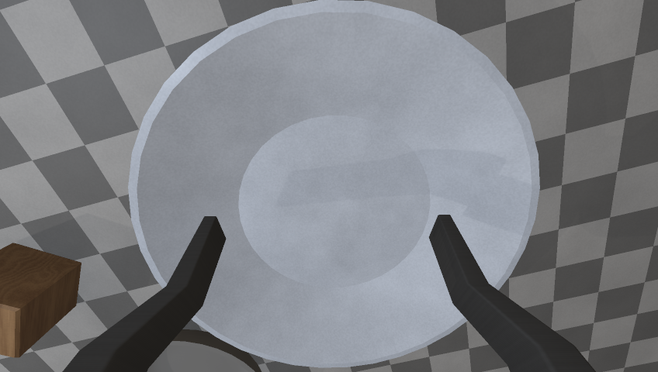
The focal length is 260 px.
**Question:** If the gripper were to line up with the block near 33,295, would it shift left or right?
a) left
b) right
**Answer:** a)

**Question:** left or right for the point at 8,102
a) left
b) right
**Answer:** a)

**Question:** Is the point at 271,72 to your left, gripper-wise?
a) Yes
b) No
**Answer:** a)

**Question:** Quick one: lateral offset from the jaws to the plate near 334,178?
**Answer:** 0.3 centimetres to the right

